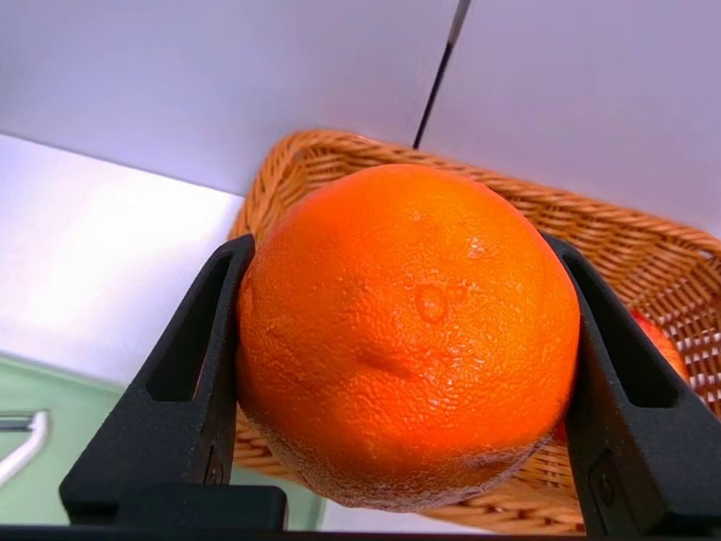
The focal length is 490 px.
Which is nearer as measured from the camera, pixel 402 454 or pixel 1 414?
pixel 402 454

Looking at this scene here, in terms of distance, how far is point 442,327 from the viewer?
76mm

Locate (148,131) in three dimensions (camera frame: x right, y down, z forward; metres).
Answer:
(-0.145, -0.095, 0.329)

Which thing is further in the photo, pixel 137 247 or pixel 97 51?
pixel 137 247

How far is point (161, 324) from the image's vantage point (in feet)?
0.998

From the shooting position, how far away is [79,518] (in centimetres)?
6.3

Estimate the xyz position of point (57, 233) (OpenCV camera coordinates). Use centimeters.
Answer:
(-20.7, -2.5, 32.6)

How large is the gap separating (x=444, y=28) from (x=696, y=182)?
17.2 cm

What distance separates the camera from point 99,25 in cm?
26.6

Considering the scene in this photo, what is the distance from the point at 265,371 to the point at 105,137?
0.328 meters

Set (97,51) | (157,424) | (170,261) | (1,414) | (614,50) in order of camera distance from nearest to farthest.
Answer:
(157,424)
(614,50)
(1,414)
(97,51)
(170,261)

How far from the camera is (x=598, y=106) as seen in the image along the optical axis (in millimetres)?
254

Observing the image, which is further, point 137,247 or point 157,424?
point 137,247

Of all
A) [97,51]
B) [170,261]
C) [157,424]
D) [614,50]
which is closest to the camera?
[157,424]

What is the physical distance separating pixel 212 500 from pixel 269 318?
3.3 cm

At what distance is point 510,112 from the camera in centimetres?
26.5

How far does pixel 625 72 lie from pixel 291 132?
0.604ft

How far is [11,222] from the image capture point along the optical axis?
325 millimetres

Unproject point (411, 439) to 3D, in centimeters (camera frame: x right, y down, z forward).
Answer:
(0.8, 2.6, 7.4)

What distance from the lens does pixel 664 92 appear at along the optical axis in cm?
24.2

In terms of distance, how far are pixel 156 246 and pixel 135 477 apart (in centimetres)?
29.5

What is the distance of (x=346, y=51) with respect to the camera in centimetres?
25.1

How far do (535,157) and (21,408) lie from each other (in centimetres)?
32.2
